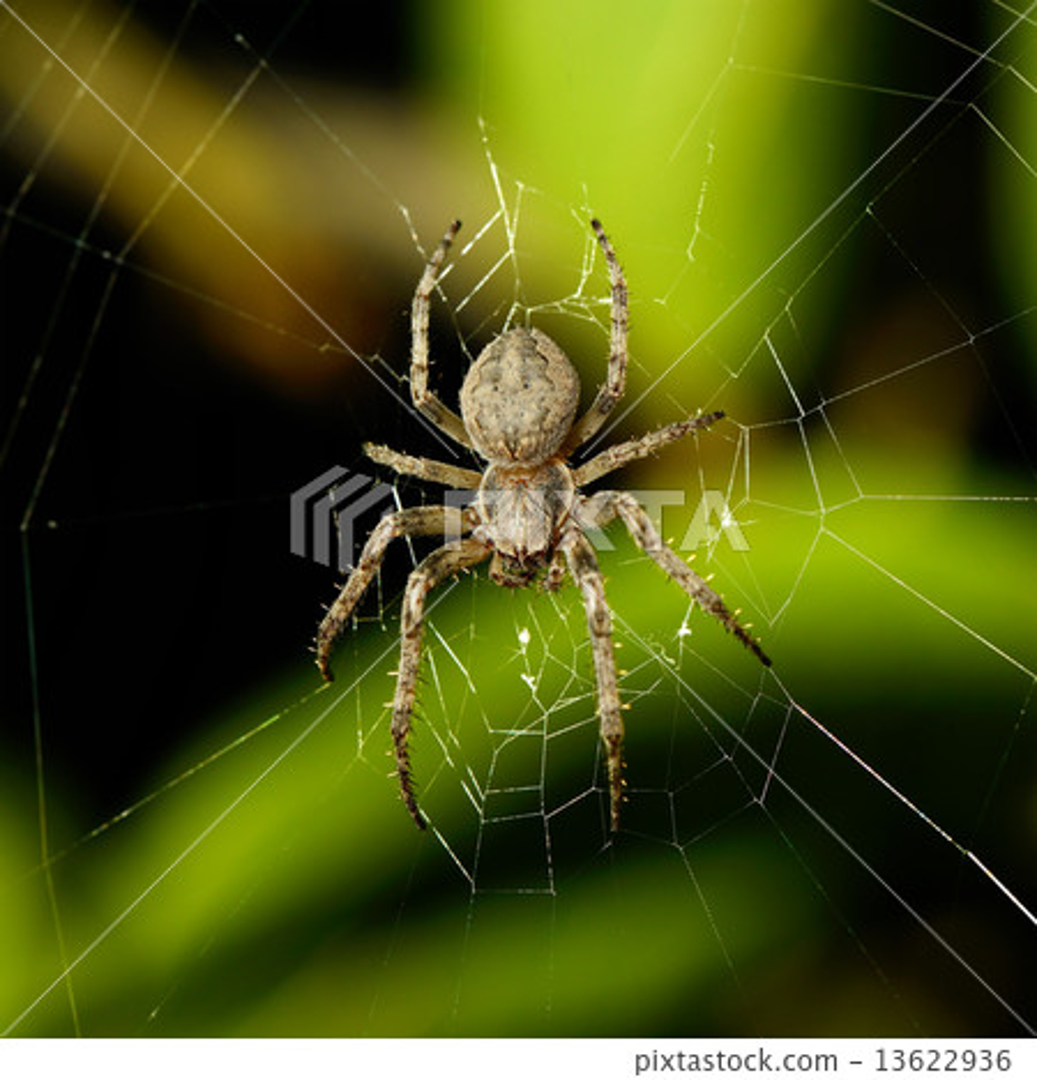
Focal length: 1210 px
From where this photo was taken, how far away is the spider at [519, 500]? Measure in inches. 2.5 inches
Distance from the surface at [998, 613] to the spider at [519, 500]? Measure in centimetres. 2.6 centimetres
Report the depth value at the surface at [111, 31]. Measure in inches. 2.0 inches
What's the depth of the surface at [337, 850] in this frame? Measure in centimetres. 5.0 centimetres
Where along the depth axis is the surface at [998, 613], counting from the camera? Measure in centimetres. 4.5 centimetres
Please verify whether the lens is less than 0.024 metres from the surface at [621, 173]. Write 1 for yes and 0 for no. 0
